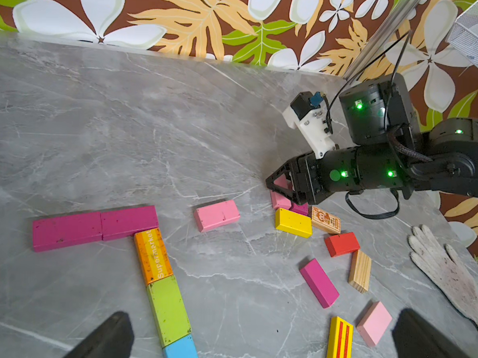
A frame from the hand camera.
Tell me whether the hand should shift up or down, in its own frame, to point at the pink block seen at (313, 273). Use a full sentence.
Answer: For pointing at the pink block seen at (313, 273), the required vertical shift in the gripper's own frame is down.
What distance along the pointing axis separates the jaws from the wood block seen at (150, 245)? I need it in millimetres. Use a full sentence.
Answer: Counting only the direction the gripper points, the wood block seen at (150, 245) is ahead of the jaw tips by 184 millimetres.
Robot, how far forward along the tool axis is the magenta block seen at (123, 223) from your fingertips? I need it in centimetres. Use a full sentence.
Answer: In the gripper's forward direction, the gap from the tips to the magenta block seen at (123, 223) measures 19 centimetres.
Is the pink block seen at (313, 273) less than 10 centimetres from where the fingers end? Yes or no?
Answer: No
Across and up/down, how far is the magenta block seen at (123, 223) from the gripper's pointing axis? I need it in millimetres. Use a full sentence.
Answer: The in-plane displacement from the gripper axis to the magenta block seen at (123, 223) amounts to 161 millimetres left and 102 millimetres down.
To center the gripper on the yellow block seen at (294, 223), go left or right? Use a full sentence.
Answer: In the photo, the yellow block seen at (294, 223) is found to the right of the gripper.
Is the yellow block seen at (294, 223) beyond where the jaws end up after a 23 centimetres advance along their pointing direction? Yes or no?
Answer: Yes
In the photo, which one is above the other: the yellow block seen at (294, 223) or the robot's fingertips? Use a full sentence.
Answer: The yellow block seen at (294, 223) appears above the robot's fingertips in the photo.
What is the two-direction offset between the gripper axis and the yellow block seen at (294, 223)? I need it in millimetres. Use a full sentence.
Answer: To line the gripper up with the yellow block seen at (294, 223) in its own frame, it should move 52 millimetres right and 172 millimetres down.
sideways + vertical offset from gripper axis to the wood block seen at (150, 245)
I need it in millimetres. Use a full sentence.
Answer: The in-plane displacement from the gripper axis to the wood block seen at (150, 245) amounts to 131 millimetres left and 123 millimetres down.
